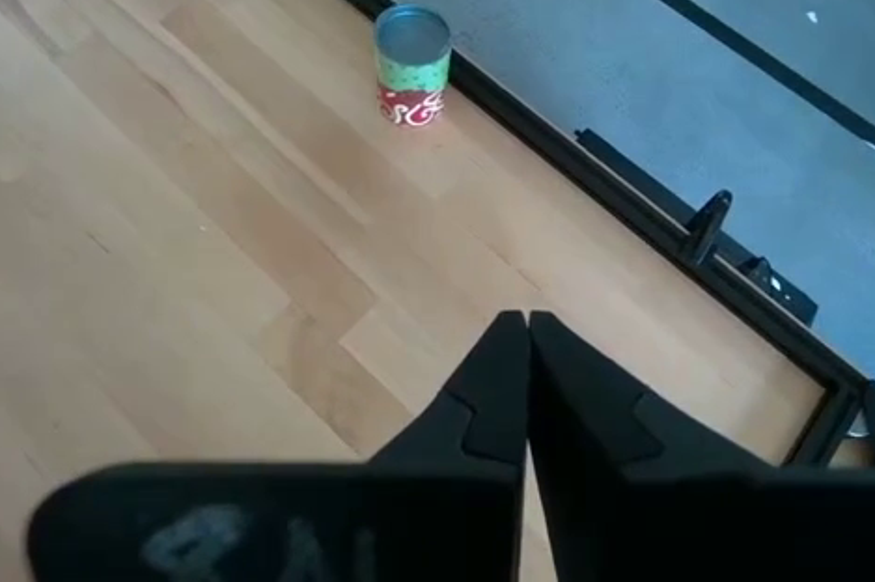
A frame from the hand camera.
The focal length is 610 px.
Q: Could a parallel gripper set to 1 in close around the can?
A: no
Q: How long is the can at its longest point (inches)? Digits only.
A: 3.9
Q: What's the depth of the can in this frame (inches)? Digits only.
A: 19.3
